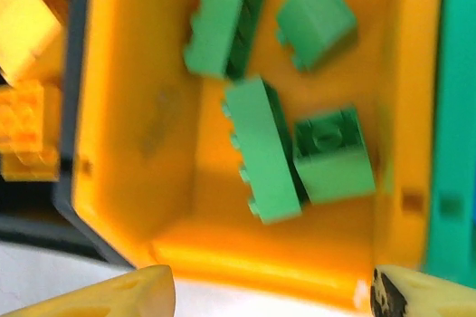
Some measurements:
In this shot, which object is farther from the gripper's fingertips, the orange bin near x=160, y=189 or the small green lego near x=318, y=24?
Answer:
small green lego
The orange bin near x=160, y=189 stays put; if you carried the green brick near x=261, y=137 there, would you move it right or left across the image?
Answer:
left
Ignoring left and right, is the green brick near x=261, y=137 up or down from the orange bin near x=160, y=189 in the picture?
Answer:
up
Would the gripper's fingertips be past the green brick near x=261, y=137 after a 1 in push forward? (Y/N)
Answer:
N
